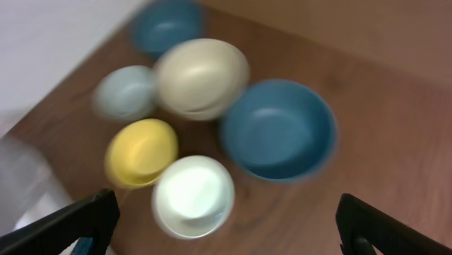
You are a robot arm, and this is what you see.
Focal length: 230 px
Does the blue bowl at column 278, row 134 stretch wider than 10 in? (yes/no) No
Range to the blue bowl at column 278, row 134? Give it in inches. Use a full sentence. From the look of it, the blue bowl at column 278, row 134 is 16.1 in from the camera.
